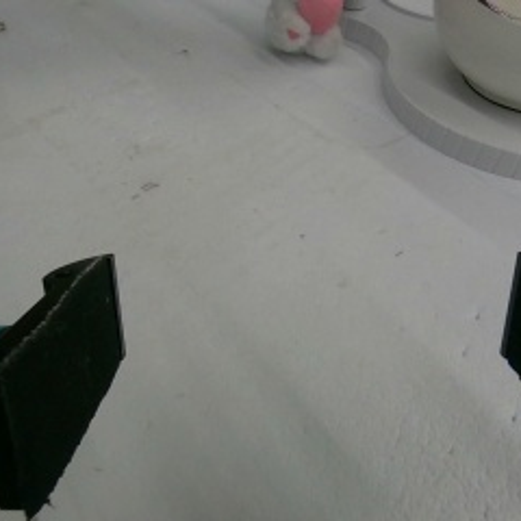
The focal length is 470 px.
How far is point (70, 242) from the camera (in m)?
0.214
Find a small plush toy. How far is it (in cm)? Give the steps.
Pixel: (305, 27)
Opposite edges: (268, 30), (339, 30)
Apparent size = 339 - 268 = 71 px
Physical size ~ 4.7 cm
Distance from the camera = focal length * physical size / apparent size = 470 * 4.7 / 71 = 31.1 cm
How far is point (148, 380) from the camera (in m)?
0.170
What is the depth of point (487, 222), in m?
0.225
